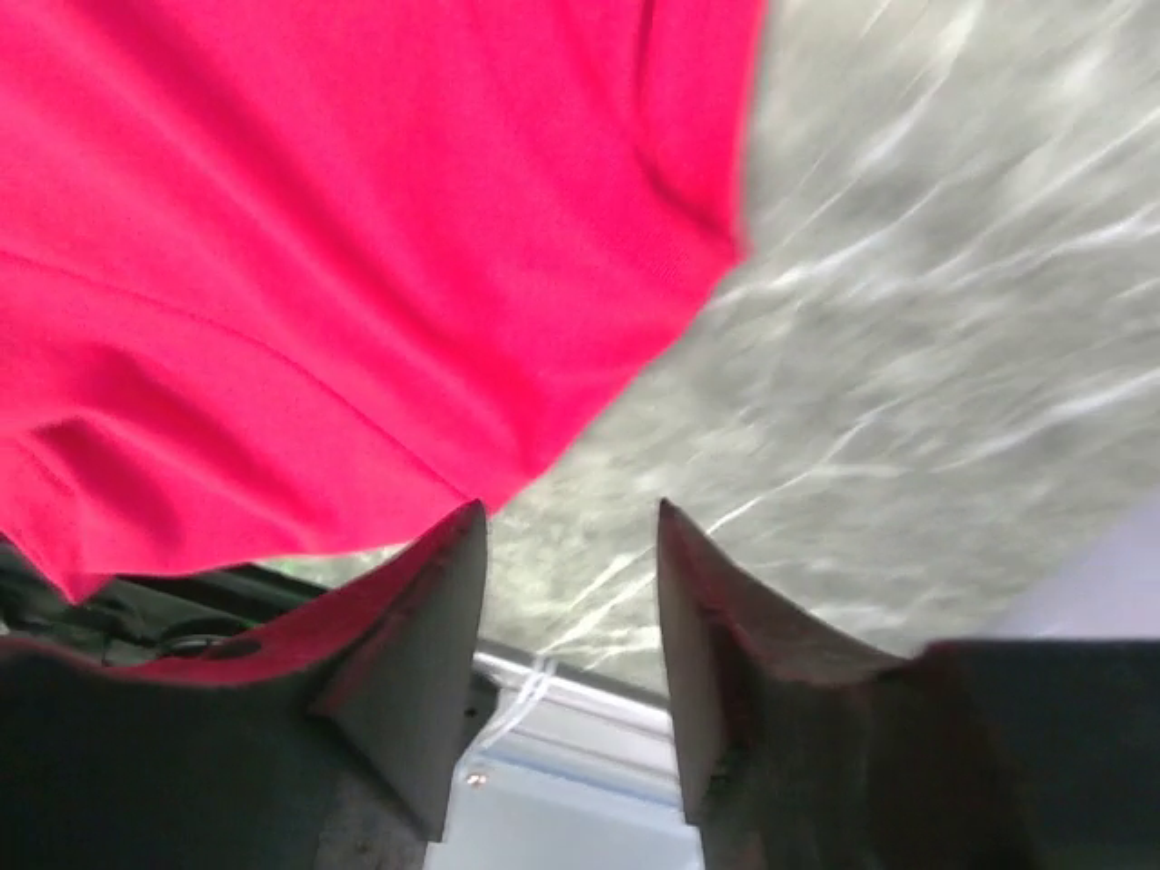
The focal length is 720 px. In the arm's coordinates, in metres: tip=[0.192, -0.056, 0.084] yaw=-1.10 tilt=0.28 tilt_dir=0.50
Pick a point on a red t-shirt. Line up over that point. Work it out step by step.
Red t-shirt: pixel (339, 254)
Where the gripper would land: (581, 350)
Offset right in the image ≈ -0.064 m
Offset up in the image ≈ 0.030 m
Image right, in the arm's axes = (cos(yaw), sin(yaw)) = (cos(-1.10), sin(-1.10)) = (0.454, -0.891)
Image up, in the arm's axes = (-sin(yaw), cos(yaw)) = (0.891, 0.454)
Move = offset right × image right + offset up × image up = -0.064 × (0.454, -0.891) + 0.030 × (0.891, 0.454) = (-0.002, 0.071) m
Target = tip + move = (0.192, -0.056) + (-0.002, 0.071) = (0.190, 0.015) m
Distance to move = √((-0.002)² + 0.071²) = 0.071 m
Lined up before the move (within 0.02 m)? 0.071 ≥ 0.02, so no
